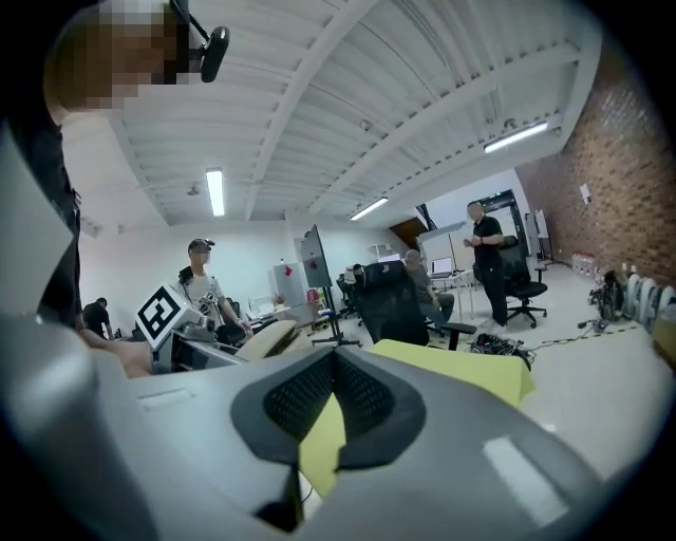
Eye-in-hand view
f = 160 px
How far away from the viewer does the case at (274, 339) sit? A rough figure will do. 0.2 m
Depth reading at the table at (449, 364)? A rough figure will do. 0.4 m
What's the distance to point (329, 206) from the camera position? A rough figure will do. 4.0 m
I want to know how far point (448, 239) is from the camera. A rough figure will do. 4.0 m
Give me the range from the camera to point (402, 306). A rough figure will do. 1.0 m
I wonder if point (273, 150) is further away from the camera than point (357, 239). Reply YES or NO. NO
depth from camera for point (242, 218)
A rough figure will do. 3.2 m
Point (380, 248) — depth? A rough figure will do. 5.1 m
